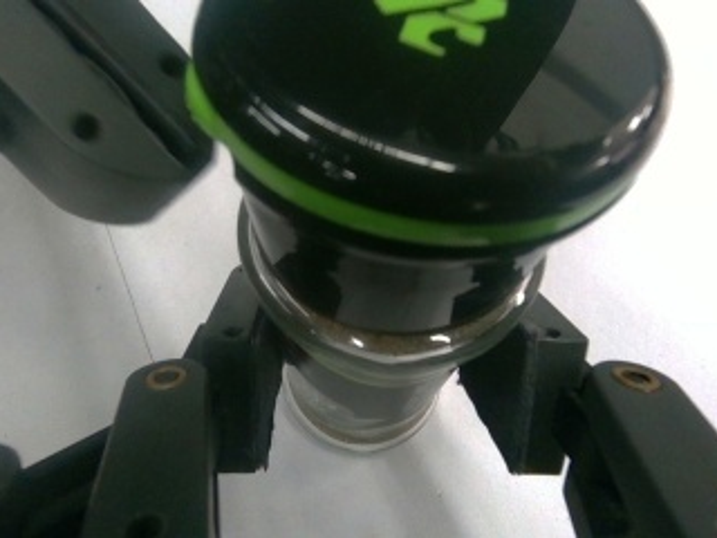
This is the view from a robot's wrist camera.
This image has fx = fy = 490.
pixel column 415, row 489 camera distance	12.3 centimeters
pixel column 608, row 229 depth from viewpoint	16.4 centimeters
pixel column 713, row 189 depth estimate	17.4 centimeters
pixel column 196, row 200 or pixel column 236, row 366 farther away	pixel column 196, row 200
